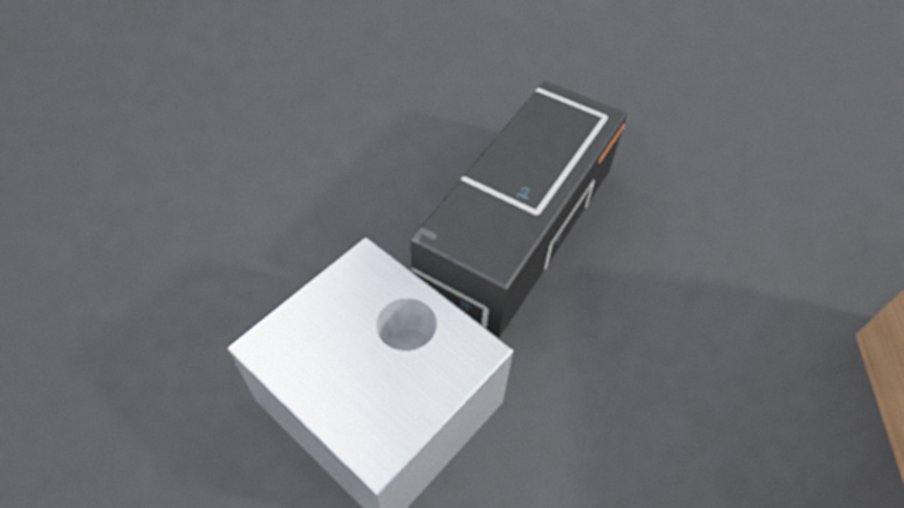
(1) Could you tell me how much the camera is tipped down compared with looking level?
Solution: around 54 deg
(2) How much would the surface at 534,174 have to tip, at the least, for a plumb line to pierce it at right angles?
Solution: around 0 deg
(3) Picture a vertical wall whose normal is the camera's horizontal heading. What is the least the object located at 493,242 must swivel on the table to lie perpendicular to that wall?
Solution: around 30 deg
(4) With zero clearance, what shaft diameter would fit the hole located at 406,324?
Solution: around 2 cm
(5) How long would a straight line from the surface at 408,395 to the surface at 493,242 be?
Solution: around 7 cm
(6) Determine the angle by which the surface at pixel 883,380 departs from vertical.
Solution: around 0 deg
